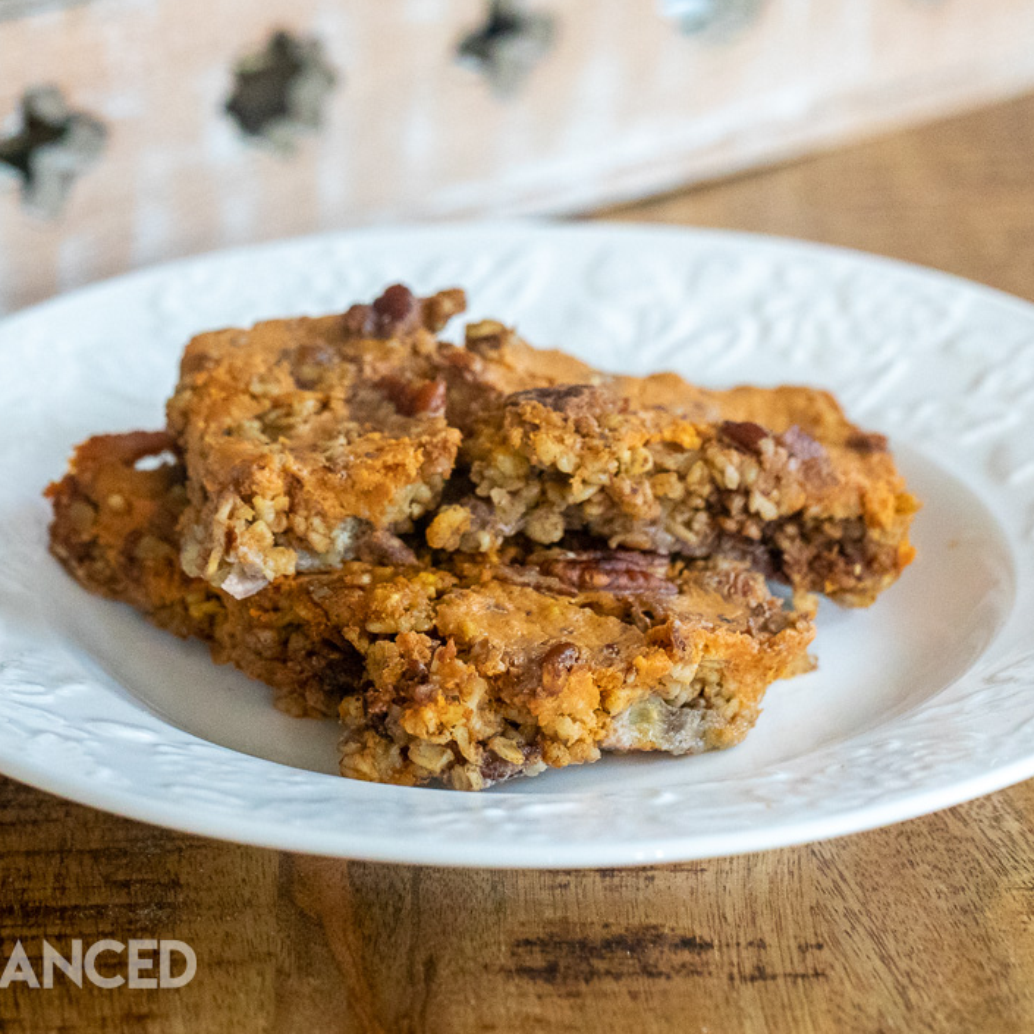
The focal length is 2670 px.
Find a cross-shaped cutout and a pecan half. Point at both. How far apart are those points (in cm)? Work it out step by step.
Cross-shaped cutout: pixel (46, 150), depth ~ 48.9 cm
Pecan half: pixel (612, 571), depth ~ 37.5 cm
Difference in the image plane ~ 12.1 cm
Depth difference = 48.9 - 37.5 = 11.4 cm
Total distance = sqrt(difference in the image plane**2 + depth difference**2) = sqrt(12.1**2 + 11.4**2) = 16.6 cm
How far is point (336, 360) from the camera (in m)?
0.398
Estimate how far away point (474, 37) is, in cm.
52.6
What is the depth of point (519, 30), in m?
0.530
